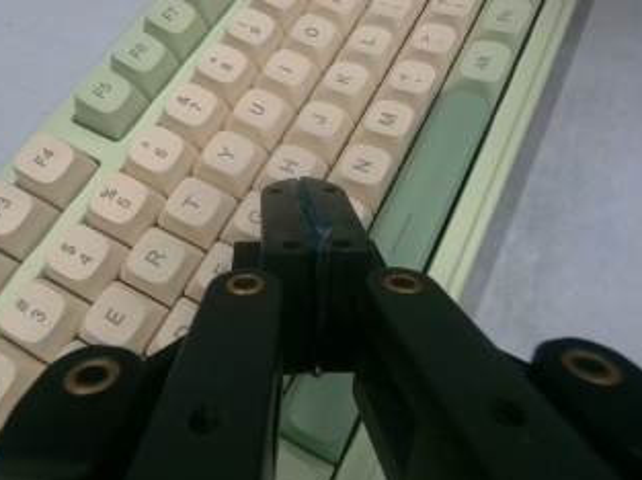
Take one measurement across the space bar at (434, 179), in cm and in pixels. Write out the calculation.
Real size ≈ 1.6 cm
Edges: (405, 166), (457, 190)
Size in pixels = √((457 − 405)² + (190 − 166)²) = 57 px
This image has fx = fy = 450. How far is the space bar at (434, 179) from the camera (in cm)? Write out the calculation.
Depth = focal length × real size ÷ size in pixels = 450 × 1.6 ÷ 57 = 12.6 cm
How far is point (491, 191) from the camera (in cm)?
13.3
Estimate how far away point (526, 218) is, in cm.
15.0
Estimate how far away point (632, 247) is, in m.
0.142
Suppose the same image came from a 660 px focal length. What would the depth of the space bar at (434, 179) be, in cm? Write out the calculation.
Depth = focal length × real size ÷ size in pixels = 660 × 1.6 ÷ 57 = 18.5 cm
